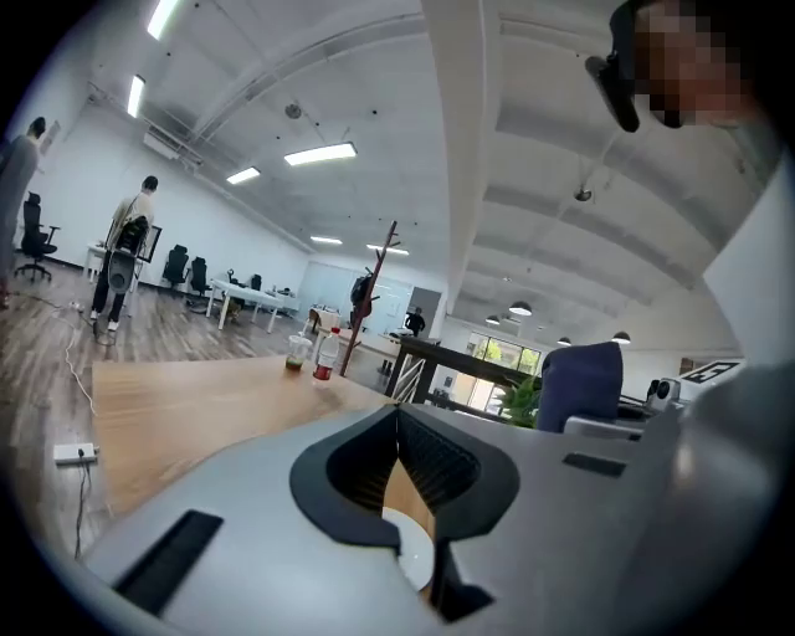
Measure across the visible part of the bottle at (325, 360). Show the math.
True size ≈ 19.0 cm
Opposite edges: (319, 379), (336, 327)
Size in pixels = √((336 - 319)² + (379 - 327)²) = 55 px
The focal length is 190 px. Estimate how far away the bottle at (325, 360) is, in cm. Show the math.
Depth = focal length × true size / size in pixels = 190 × 19.0 / 55 = 65.6 cm
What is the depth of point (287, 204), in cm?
449.6
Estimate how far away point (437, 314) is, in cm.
497.0
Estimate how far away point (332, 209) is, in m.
4.509
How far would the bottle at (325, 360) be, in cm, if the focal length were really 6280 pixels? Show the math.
Depth = focal length × true size / size in pixels = 6280 × 19.0 / 55 = 2169.5 cm
